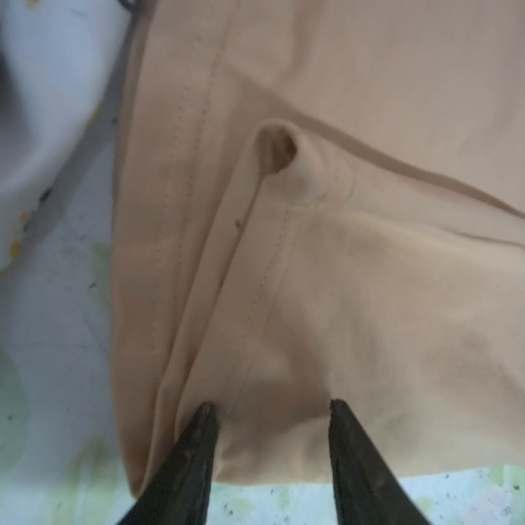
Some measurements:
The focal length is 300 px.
Q1. Is the tan cloth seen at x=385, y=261 on the gripper's line, within 1 inch? Answer in JSON.
A1. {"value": false}

Q2. Along the gripper's forward direction, how far do the fingertips have left to the tan cloth? I need it in inches. Round it. Answer in JSON.
A2. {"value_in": 1}

